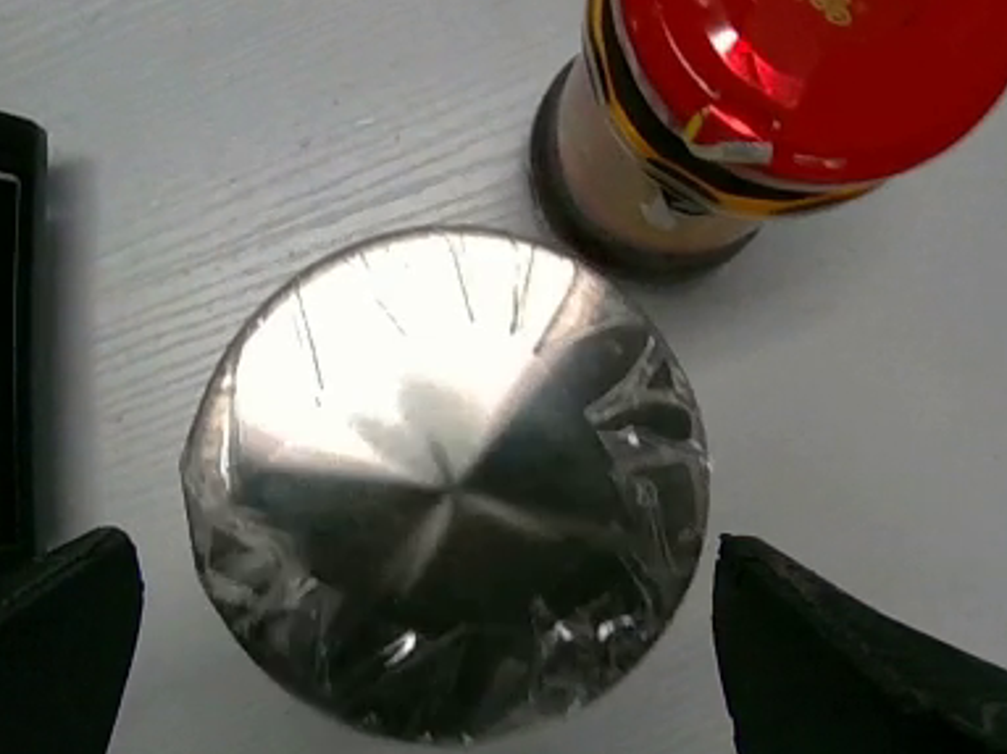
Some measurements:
<question>Please work out how wide the silver-lidded jar at (x=445, y=455) is.
A. 16 mm B. 67 mm C. 33 mm D. 137 mm</question>
<answer>B. 67 mm</answer>
<question>Distance of the silver-lidded jar at (x=445, y=455) from the lens?
A. 254 mm B. 130 mm C. 67 mm D. 34 mm</question>
<answer>B. 130 mm</answer>
